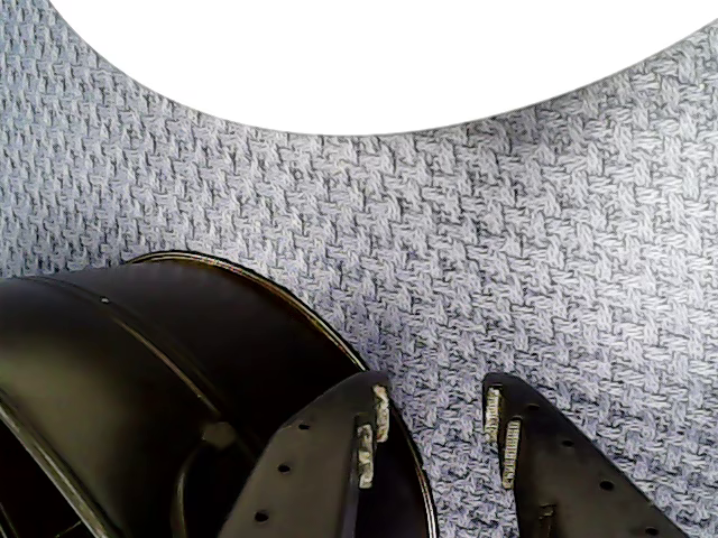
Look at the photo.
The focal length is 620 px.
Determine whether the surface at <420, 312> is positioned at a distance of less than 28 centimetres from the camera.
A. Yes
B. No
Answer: A
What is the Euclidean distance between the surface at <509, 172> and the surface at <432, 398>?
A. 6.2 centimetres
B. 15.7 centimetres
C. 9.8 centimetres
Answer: A
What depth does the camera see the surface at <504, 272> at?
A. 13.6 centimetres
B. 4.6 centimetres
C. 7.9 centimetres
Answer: A
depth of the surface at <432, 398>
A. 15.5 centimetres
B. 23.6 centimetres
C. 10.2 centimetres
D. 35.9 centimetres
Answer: A
